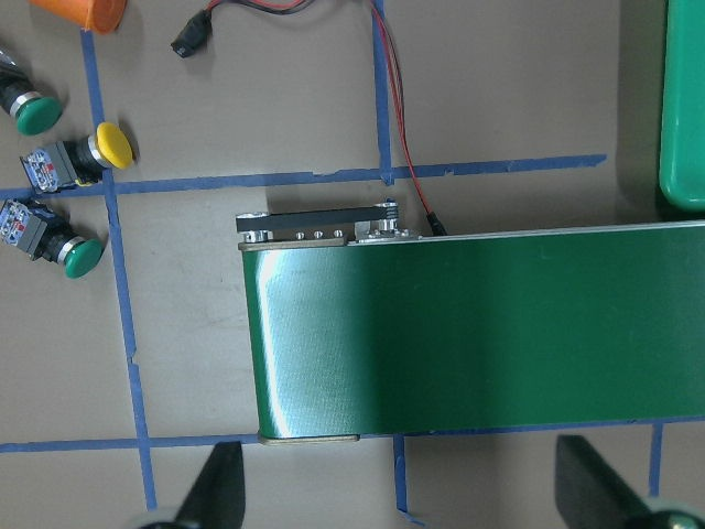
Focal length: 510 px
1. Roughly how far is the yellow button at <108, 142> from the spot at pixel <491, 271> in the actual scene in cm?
31.7
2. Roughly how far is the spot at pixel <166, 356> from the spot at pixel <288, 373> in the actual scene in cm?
14.2
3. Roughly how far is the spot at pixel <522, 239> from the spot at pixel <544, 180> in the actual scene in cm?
9.0
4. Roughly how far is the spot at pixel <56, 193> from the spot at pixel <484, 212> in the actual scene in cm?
37.2
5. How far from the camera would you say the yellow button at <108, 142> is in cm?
40.7
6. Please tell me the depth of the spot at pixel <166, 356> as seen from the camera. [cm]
46.9
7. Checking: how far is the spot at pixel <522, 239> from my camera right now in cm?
37.5
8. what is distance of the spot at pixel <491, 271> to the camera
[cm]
37.9
